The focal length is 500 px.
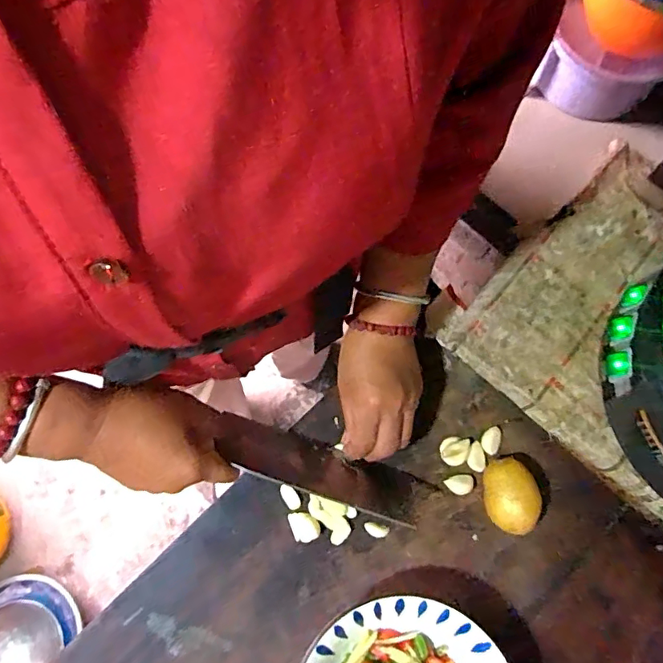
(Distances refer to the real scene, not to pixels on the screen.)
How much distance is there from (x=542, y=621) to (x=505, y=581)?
43 millimetres

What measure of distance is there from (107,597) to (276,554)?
0.878 m

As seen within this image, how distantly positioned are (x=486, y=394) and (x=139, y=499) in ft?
3.374

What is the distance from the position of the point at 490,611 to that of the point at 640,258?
14.64 inches

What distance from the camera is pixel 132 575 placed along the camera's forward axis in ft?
3.752

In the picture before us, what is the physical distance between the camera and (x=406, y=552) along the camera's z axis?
465 mm

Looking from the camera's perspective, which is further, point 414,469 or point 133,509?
point 133,509

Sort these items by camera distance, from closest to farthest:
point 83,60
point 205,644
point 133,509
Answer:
1. point 83,60
2. point 205,644
3. point 133,509

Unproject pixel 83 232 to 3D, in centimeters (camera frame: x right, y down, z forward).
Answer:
(-7.8, -3.1, 15.6)

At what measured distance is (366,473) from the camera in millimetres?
470

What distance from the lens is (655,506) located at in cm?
44.1

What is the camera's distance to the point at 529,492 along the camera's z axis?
0.443 metres

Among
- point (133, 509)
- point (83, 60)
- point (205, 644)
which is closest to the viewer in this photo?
point (83, 60)

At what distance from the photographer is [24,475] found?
1234 millimetres

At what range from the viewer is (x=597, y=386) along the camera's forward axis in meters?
0.461

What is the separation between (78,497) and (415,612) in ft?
3.550

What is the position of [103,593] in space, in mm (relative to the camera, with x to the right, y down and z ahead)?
(-511, 588, 1114)

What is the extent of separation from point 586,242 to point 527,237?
57 millimetres

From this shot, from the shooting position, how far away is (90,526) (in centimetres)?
116.9

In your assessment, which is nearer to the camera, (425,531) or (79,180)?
(79,180)

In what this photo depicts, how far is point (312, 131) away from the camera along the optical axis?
164 mm

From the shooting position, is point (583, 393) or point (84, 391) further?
point (583, 393)

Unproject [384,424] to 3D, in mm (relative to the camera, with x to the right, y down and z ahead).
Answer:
(46, 79, 425)
